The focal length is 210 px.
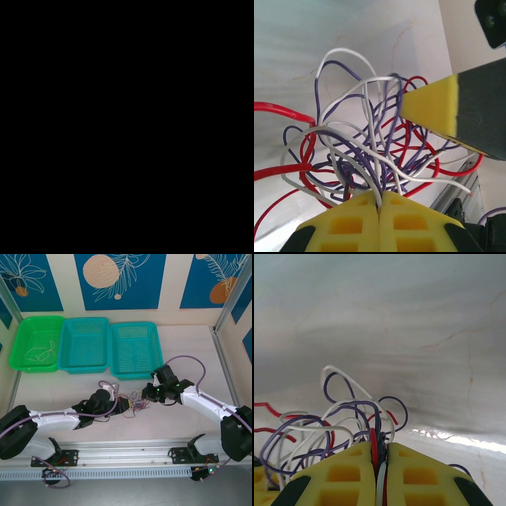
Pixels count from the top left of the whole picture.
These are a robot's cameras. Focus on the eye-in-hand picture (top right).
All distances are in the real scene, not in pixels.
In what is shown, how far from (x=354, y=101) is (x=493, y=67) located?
15.2cm

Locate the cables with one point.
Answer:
[366, 136]

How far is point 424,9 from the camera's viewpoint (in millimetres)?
456

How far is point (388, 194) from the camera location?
0.286 feet

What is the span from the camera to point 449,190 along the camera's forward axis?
0.43 metres

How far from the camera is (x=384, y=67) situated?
11.54 inches

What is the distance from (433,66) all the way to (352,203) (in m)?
0.43

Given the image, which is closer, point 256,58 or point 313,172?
point 256,58

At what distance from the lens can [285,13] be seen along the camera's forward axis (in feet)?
0.58

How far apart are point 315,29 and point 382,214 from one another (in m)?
0.19

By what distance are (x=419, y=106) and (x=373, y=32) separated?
19.6cm

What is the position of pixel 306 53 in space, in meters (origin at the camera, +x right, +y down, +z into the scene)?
(-0.069, -0.068, 0.190)

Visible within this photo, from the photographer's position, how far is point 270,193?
0.15 meters

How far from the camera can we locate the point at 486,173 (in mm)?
619

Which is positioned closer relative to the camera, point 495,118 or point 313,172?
point 495,118

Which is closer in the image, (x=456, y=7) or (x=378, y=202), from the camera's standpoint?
(x=378, y=202)

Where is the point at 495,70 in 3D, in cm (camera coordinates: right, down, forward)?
(6.3, -3.1, 11.3)

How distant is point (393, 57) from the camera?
319 mm
